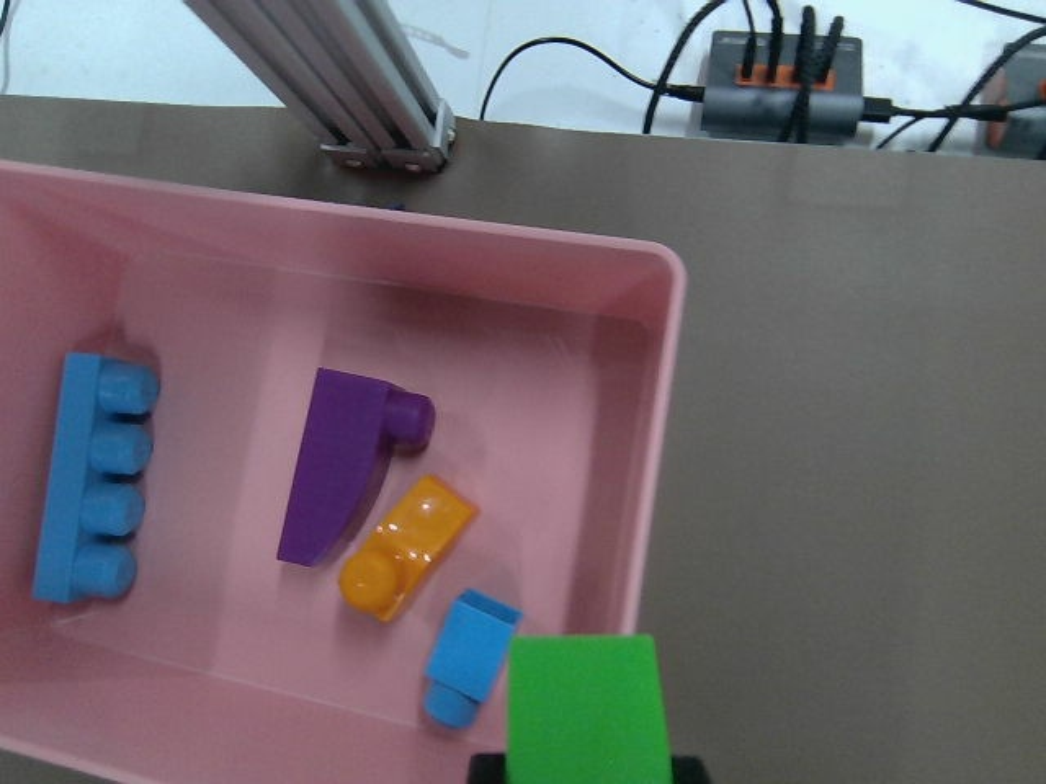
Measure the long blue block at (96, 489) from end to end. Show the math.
Real span ≈ 12.6 cm
Edges: (81, 599), (114, 359)
Apparent span = √((114 − 81)² + (599 − 359)²) = 242 px
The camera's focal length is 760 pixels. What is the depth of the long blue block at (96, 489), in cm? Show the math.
Distance = focal length × real span ÷ apparent span = 760 × 12.6 ÷ 242 = 39.6 cm
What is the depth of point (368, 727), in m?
0.370
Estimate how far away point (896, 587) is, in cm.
35.3
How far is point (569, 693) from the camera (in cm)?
16.1
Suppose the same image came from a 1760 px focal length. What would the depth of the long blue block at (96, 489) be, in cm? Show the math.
Distance = focal length × real span ÷ apparent span = 1760 × 12.6 ÷ 242 = 91.6 cm
